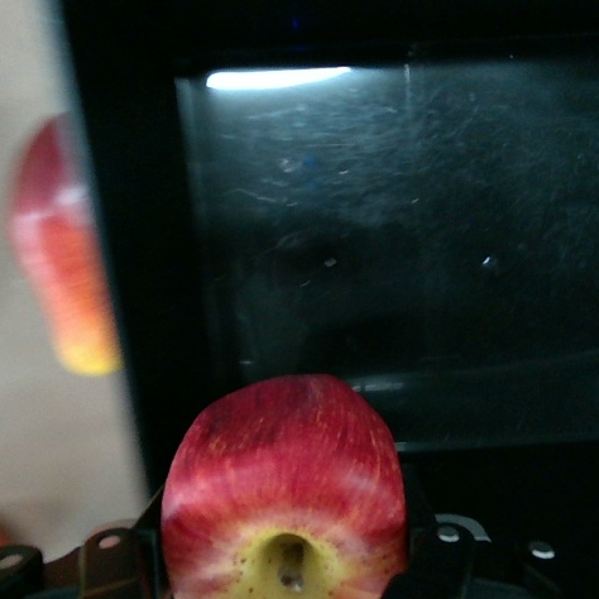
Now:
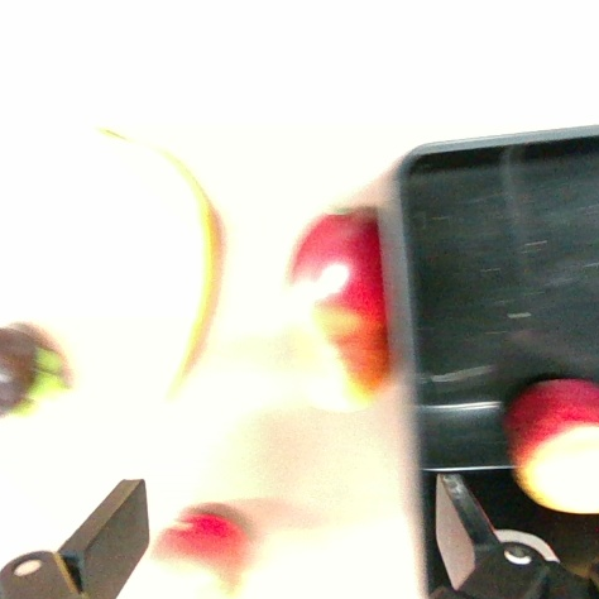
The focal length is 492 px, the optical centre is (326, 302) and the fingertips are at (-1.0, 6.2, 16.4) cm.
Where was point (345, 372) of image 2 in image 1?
[78, 312]
